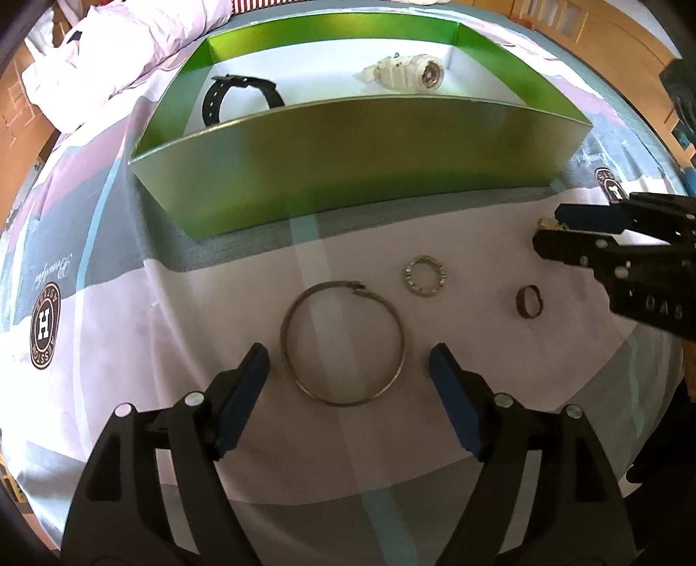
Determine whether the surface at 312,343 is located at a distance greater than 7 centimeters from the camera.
Yes.
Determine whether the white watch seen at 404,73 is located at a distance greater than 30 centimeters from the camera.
No.
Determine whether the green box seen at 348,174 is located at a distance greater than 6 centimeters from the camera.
Yes.
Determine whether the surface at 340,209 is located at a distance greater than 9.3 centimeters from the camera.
Yes.
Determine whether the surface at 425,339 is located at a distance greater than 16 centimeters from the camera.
No.
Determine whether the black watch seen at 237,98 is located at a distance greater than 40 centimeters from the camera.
No.
